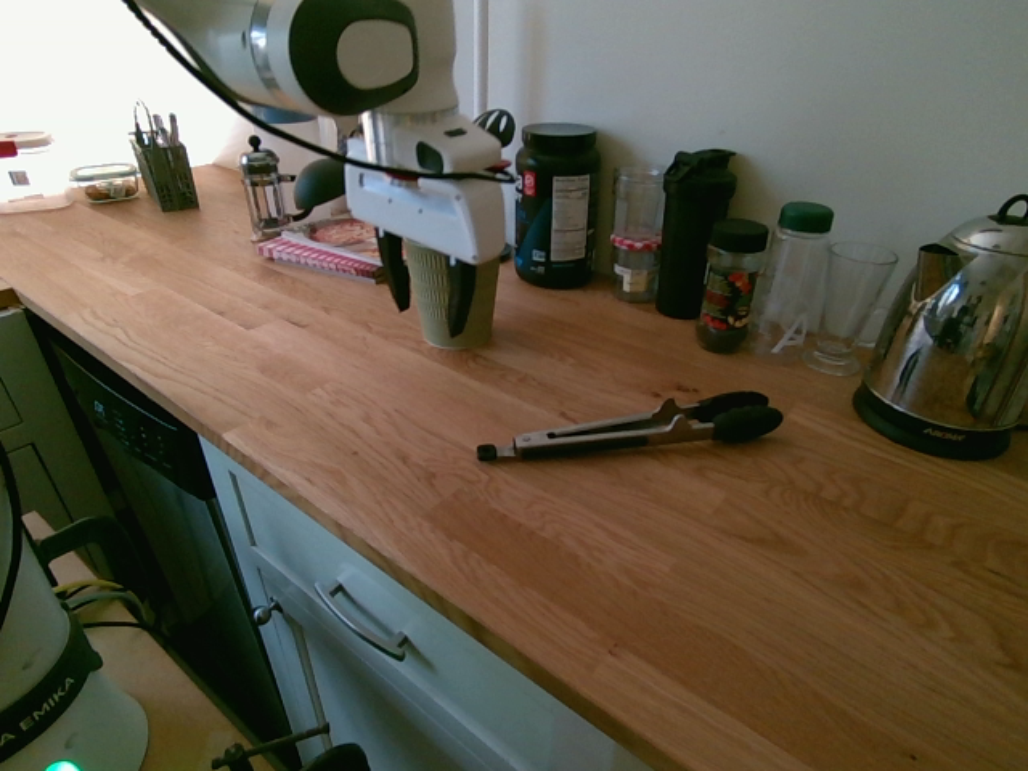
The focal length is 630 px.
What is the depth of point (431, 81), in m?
0.531
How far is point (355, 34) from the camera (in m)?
0.443
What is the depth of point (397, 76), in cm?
48.1
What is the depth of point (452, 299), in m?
0.633
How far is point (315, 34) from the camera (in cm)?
43.2
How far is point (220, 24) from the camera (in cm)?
47.5
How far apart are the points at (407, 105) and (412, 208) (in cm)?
9.8
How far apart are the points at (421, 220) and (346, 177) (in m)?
0.114
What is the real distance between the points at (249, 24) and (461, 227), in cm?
21.8
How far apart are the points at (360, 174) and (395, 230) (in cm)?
6.6
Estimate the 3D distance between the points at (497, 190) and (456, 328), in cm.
15.5
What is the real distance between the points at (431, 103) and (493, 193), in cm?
9.1
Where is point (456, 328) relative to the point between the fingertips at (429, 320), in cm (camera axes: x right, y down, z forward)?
3.3, 1.2, -3.5
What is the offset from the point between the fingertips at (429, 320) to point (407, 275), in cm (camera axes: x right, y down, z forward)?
-2.6, -5.0, 0.5
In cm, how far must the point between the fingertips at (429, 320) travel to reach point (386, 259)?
8.0
